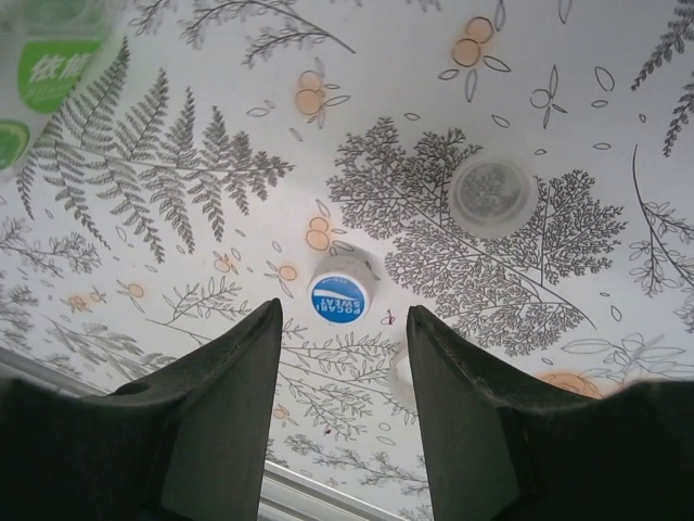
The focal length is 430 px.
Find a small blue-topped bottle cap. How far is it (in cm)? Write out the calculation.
Location: (341, 296)
Edge pixels: (341, 256), (341, 322)
Apparent size = 322 - 256 = 66 px
Actual size ≈ 3.0 cm
Depth = focal length * actual size / apparent size = 430 * 3.0 / 66 = 19.5 cm
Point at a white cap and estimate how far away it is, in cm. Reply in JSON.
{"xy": [491, 195], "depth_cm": 17.2}
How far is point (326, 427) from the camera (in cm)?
25.0
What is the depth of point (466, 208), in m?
0.175
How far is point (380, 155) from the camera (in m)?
0.173
